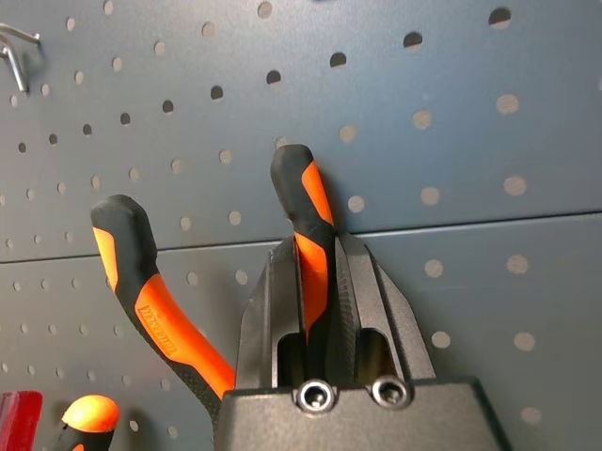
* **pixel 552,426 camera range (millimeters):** 114
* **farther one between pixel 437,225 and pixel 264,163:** pixel 264,163
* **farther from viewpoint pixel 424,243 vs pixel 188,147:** pixel 188,147
